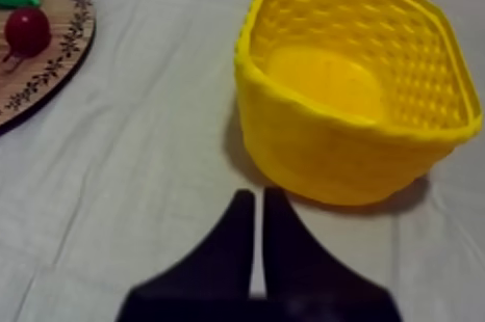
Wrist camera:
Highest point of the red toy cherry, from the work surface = 4.0 centimeters
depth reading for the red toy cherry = 32.1 centimeters
